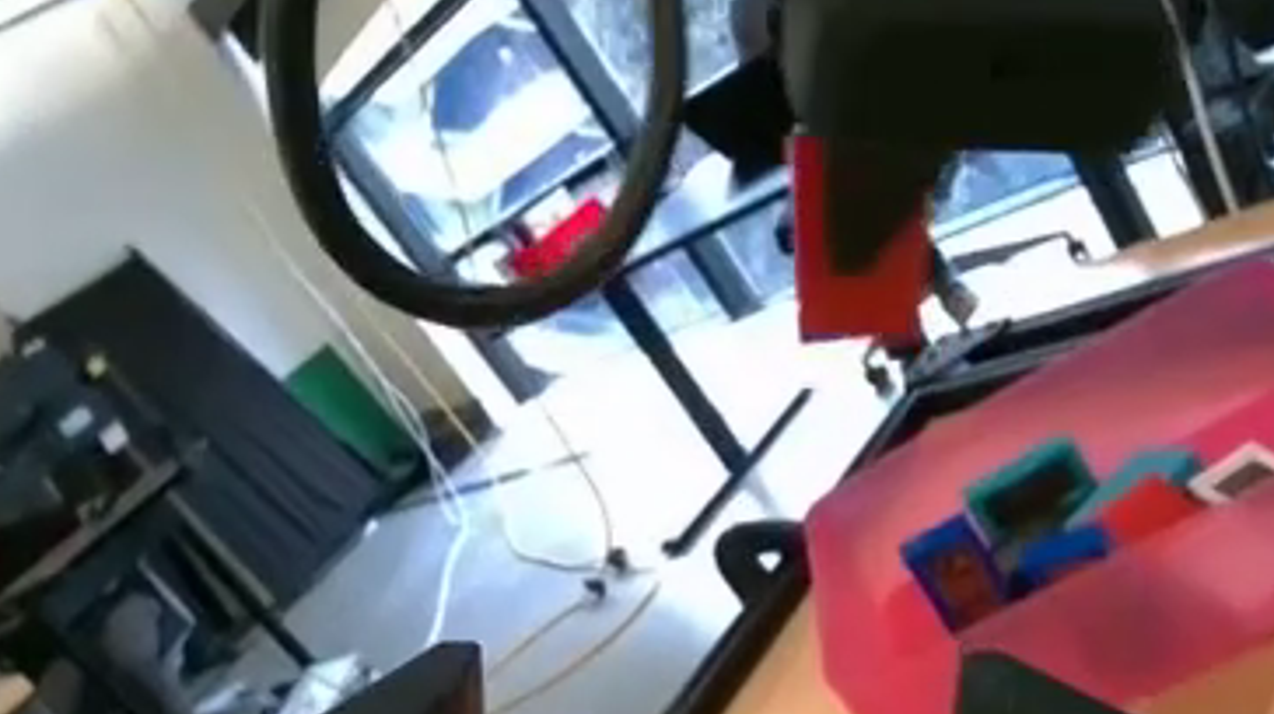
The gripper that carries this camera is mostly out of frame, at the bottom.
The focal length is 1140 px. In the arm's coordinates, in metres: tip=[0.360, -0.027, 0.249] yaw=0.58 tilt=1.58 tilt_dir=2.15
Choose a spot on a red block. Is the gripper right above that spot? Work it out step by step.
Red block: pixel (859, 302)
Spot straight below the gripper: below the picture
Offset right in the picture ≈ 0.048 m
Offset up in the picture ≈ 0.201 m
Picture right, in the arm's axes = (cos(yaw), sin(yaw)) = (cos(0.58), sin(0.58)) = (0.836, 0.548)
Picture up, in the arm's axes = (-sin(yaw), cos(yaw)) = (-0.548, 0.836)
Move = offset right · picture right + offset up · picture up = 0.048 · (0.836, 0.548) + 0.201 · (-0.548, 0.836) = (-0.070, 0.194) m
Goal = tip + move = (0.360, -0.027) + (-0.070, 0.194) = (0.290, 0.167) m
Length of the move = √((-0.070)² + 0.194²) = 0.206 m
Lined up (within 0.02 m)? 0.206 ≥ 0.02, so no
